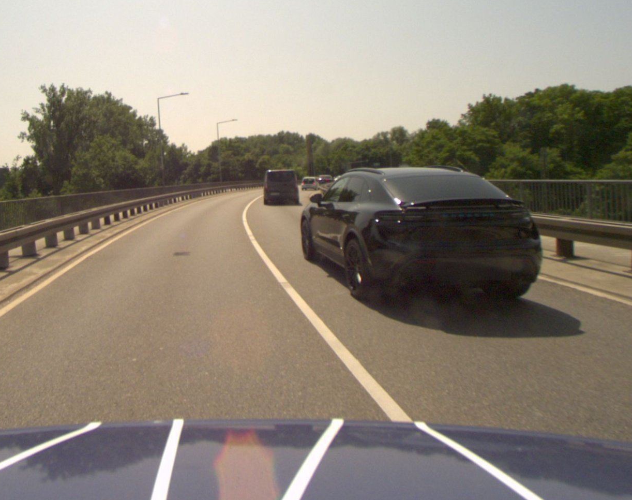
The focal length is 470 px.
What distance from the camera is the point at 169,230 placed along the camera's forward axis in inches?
587

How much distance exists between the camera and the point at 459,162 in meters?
88.9

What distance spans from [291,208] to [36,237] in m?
17.6

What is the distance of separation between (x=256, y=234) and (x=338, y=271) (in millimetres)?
7099

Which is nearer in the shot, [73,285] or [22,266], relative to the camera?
[73,285]

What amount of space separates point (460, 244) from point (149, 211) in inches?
771

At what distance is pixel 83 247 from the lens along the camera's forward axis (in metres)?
10.4

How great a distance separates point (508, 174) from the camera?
77142mm

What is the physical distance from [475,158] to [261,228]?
8036cm

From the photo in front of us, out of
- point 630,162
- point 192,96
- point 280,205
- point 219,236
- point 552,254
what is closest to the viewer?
point 552,254

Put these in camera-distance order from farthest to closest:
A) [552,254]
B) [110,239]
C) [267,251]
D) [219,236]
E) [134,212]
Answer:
[134,212], [219,236], [110,239], [267,251], [552,254]

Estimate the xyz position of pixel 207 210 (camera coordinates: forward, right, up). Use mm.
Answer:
(23870, -5751, 1934)

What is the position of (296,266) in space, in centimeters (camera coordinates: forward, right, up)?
(921, -48, -31)

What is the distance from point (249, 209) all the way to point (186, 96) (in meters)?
18.7

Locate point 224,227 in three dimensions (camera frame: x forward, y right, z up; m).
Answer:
(15.83, -3.20, 0.71)

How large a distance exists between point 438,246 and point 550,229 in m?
0.91

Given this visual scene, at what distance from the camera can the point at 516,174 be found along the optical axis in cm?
8980

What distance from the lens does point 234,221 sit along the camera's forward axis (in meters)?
17.8

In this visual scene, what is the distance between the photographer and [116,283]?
7.33m

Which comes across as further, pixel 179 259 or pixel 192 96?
pixel 192 96

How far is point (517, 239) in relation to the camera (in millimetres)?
4579

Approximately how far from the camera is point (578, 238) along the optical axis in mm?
4671

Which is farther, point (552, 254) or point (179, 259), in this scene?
point (179, 259)
